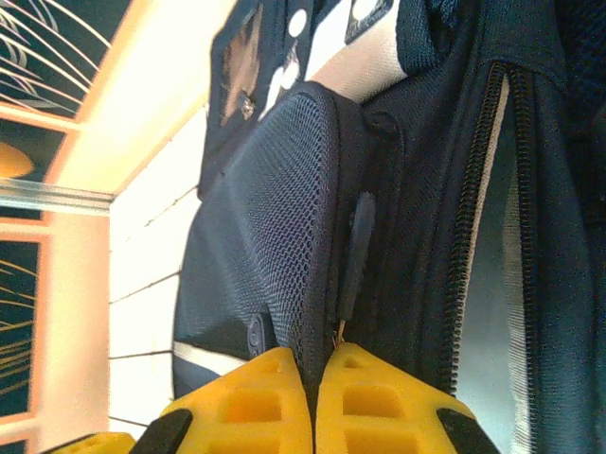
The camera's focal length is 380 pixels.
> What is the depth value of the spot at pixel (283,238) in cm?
10.2
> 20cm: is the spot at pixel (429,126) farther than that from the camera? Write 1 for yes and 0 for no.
0
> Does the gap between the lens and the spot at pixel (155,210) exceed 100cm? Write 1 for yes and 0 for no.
0
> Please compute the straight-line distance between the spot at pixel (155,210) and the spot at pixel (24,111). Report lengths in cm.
21.8
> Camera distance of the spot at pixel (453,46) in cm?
11.2
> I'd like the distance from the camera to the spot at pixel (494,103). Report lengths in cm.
10.1
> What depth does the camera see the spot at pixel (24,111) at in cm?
51.3
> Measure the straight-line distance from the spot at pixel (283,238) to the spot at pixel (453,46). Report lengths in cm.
7.7
